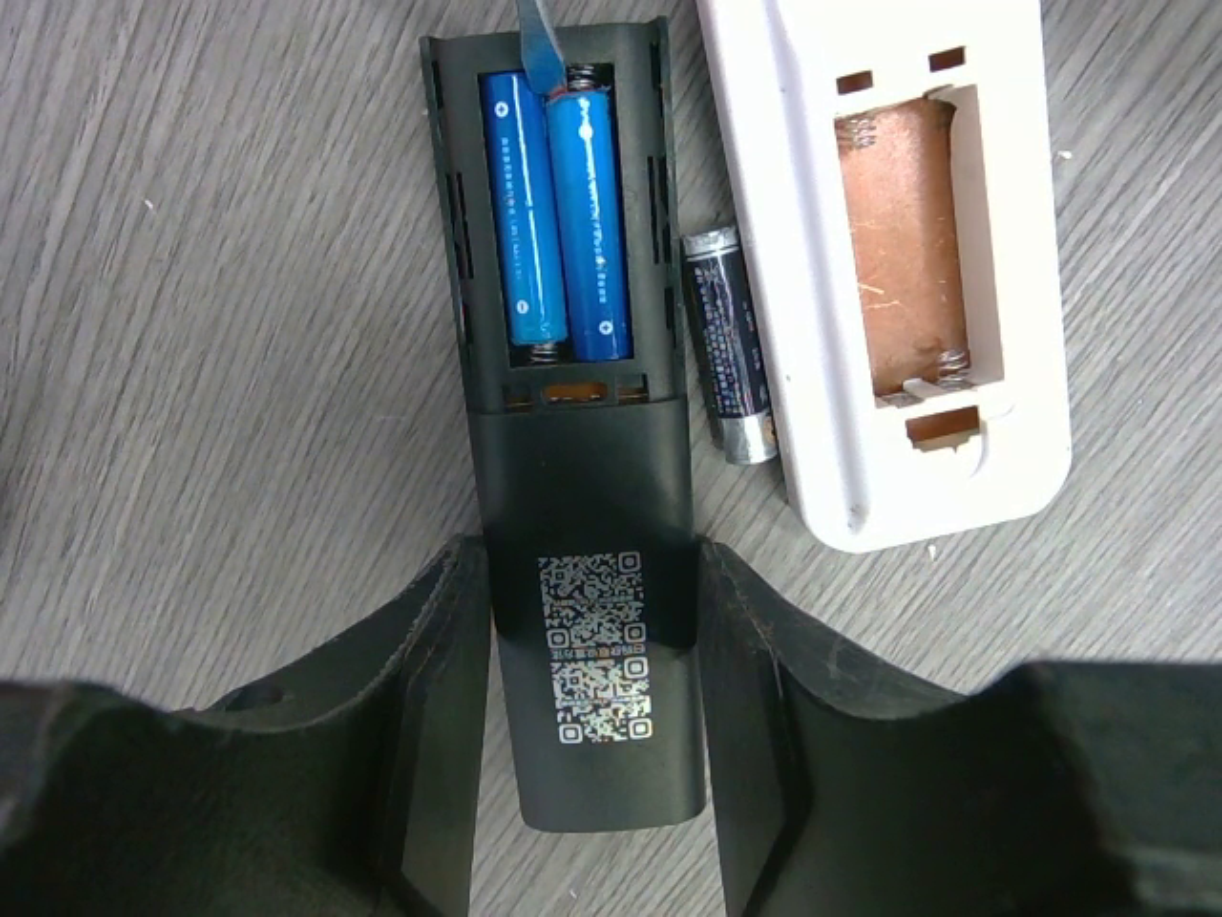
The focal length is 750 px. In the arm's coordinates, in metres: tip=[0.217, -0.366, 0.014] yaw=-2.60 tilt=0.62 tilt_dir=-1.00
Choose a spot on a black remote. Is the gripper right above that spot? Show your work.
Black remote: at (573, 495)
Spot straight below the gripper: (595, 554)
Offset right in the image ≈ -0.003 m
Offset up in the image ≈ 0.016 m
Image right, in the arm's axes = (cos(yaw), sin(yaw)) = (cos(-2.60), sin(-2.60)) = (-0.857, -0.516)
Image up, in the arm's axes = (-sin(yaw), cos(yaw)) = (0.516, -0.857)
Move = offset right * image right + offset up * image up = -0.003 * (-0.857, -0.516) + 0.016 * (0.516, -0.857) = (0.011, -0.012) m
Target = tip + move = (0.217, -0.366) + (0.011, -0.012) = (0.228, -0.378) m
Distance to move = sqrt(0.011^2 + (-0.012)^2) = 0.016 m
Lined up (within 0.02 m)? 0.016 < 0.02, so yes
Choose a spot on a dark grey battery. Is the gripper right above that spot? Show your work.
Dark grey battery: at (734, 344)
Spot straight below the gripper: (595, 554)
Offset right in the image ≈ 0.025 m
Offset up in the image ≈ 0.042 m
Image right, in the arm's axes = (cos(yaw), sin(yaw)) = (cos(-2.60), sin(-2.60)) = (-0.857, -0.516)
Image up, in the arm's axes = (-sin(yaw), cos(yaw)) = (0.516, -0.857)
Move = offset right * image right + offset up * image up = 0.025 * (-0.857, -0.516) + 0.042 * (0.516, -0.857) = (0.000, -0.049) m
Target = tip + move = (0.217, -0.366) + (0.000, -0.049) = (0.217, -0.415) m
Distance to move = sqrt(0.000^2 + (-0.049)^2) = 0.049 m
Lined up (within 0.02 m)? 0.049 >= 0.02, so no
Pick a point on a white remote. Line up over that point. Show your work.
White remote: at (898, 268)
Spot straight below the gripper: (595, 554)
Offset right in the image ≈ 0.052 m
Offset up in the image ≈ 0.055 m
Image right, in the arm's axes = (cos(yaw), sin(yaw)) = (cos(-2.60), sin(-2.60)) = (-0.857, -0.516)
Image up, in the arm's axes = (-sin(yaw), cos(yaw)) = (0.516, -0.857)
Move = offset right * image right + offset up * image up = 0.052 * (-0.857, -0.516) + 0.055 * (0.516, -0.857) = (-0.016, -0.074) m
Target = tip + move = (0.217, -0.366) + (-0.016, -0.074) = (0.201, -0.440) m
Distance to move = sqrt((-0.016)^2 + (-0.074)^2) = 0.076 m
Lined up already (within 0.02 m)? 0.076 >= 0.02, so no
